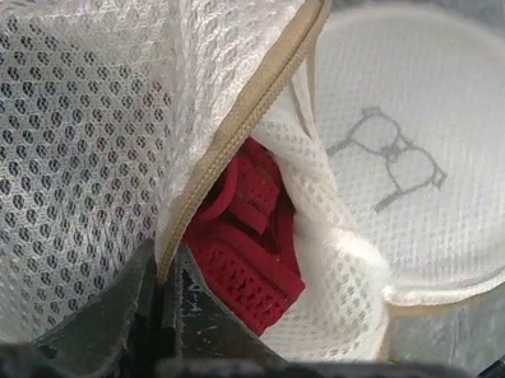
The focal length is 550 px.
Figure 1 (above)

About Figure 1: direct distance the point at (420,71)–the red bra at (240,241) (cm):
16.8
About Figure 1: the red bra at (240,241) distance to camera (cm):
18.4
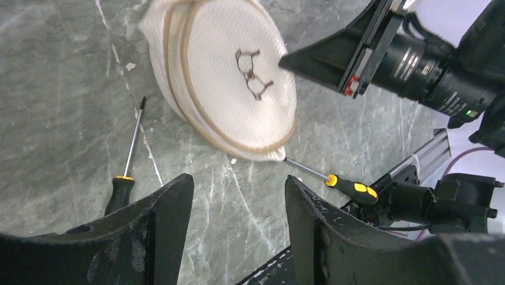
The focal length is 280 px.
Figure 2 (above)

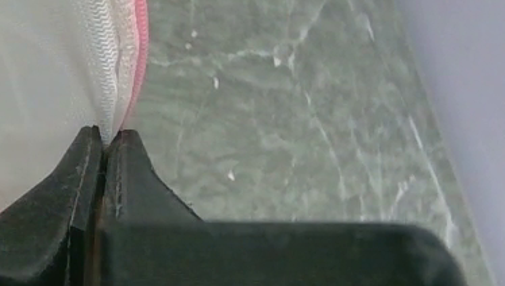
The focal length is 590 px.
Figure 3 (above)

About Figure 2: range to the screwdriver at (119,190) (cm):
23.1
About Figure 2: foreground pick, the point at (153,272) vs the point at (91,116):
point at (153,272)
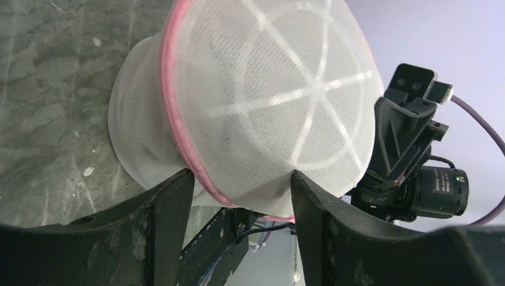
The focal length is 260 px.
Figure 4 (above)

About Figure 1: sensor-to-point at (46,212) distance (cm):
14.0
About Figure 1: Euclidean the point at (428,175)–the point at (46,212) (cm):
20.7
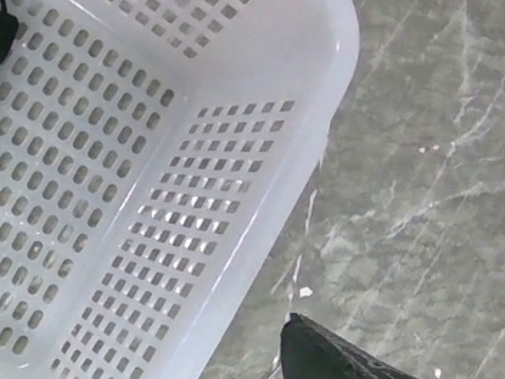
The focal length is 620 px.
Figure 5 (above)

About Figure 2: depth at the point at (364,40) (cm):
27.4
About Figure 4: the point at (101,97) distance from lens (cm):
19.2
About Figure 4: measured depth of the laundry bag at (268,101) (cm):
13.1
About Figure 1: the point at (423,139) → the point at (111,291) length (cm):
22.8
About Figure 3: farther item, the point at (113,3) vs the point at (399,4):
point at (399,4)
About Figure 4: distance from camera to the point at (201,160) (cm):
13.3
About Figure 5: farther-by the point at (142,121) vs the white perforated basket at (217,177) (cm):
5.2
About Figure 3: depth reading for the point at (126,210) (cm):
8.9
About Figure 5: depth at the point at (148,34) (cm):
33.8
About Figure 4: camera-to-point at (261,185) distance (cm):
14.1
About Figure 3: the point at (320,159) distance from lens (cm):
43.9
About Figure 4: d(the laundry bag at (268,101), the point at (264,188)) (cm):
4.7
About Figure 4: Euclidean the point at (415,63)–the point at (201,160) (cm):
60.1
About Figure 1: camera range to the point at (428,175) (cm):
29.0
